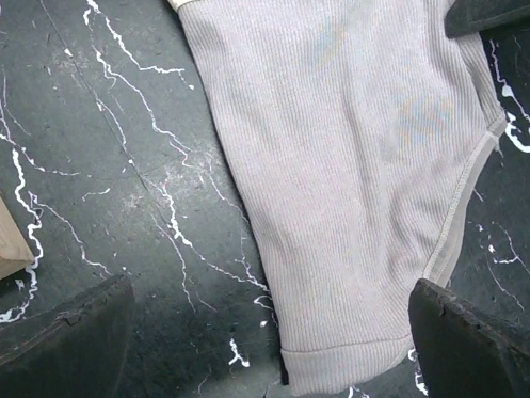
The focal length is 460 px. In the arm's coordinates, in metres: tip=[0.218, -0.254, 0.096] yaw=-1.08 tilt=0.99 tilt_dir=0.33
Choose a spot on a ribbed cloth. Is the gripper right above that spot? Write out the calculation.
Ribbed cloth: pixel (359, 120)
Going straight down, the gripper lands at: (234, 284)
Offset right in the picture ≈ 0.066 m
Offset up in the picture ≈ 0.087 m
Picture right, in the arm's axes = (cos(yaw), sin(yaw)) = (cos(-1.08), sin(-1.08)) = (0.471, -0.882)
Picture up, in the arm's axes = (-sin(yaw), cos(yaw)) = (0.882, 0.471)
Move = offset right · picture right + offset up · picture up = 0.066 · (0.471, -0.882) + 0.087 · (0.882, 0.471) = (0.108, -0.017) m
Target = tip + move = (0.218, -0.254) + (0.108, -0.017) = (0.326, -0.271) m
Length of the move = √(0.108² + (-0.017)²) = 0.109 m
Lined up (within 0.02 m)? 0.109 ≥ 0.02, so no
